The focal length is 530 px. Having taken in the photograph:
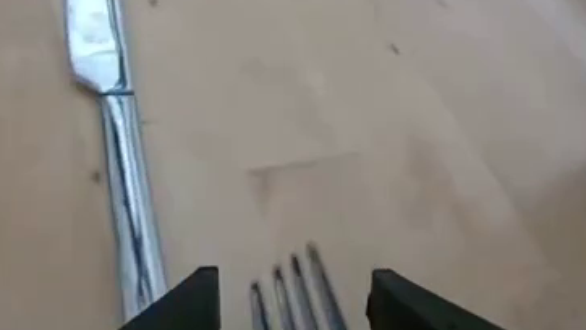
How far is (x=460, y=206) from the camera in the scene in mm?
184

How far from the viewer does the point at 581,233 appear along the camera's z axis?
19.3cm

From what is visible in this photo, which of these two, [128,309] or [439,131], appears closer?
[128,309]

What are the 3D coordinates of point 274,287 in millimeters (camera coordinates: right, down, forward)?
(-5, 34, 144)

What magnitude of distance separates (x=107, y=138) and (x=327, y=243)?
0.074m

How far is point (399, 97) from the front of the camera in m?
0.208

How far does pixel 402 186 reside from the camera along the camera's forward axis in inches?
7.12

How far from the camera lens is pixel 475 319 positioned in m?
0.081

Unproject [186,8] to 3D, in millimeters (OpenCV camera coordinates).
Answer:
(-42, -61, 204)

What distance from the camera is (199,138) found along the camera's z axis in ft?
0.549

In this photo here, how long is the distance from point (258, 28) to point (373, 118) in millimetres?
58

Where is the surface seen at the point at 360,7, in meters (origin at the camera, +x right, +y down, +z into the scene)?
(0.029, -0.070, 0.238)

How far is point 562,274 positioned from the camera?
0.179 metres

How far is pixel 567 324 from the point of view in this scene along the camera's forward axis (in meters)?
0.167

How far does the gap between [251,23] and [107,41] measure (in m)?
0.059

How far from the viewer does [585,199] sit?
20.4cm

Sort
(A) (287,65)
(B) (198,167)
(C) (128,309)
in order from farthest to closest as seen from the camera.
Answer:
1. (A) (287,65)
2. (B) (198,167)
3. (C) (128,309)

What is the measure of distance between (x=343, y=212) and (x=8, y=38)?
0.412 ft

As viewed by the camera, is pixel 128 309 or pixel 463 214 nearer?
pixel 128 309

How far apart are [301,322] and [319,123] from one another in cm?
7.4

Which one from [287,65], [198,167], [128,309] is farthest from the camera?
[287,65]

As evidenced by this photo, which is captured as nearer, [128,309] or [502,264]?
[128,309]

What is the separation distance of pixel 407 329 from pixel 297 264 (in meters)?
0.067
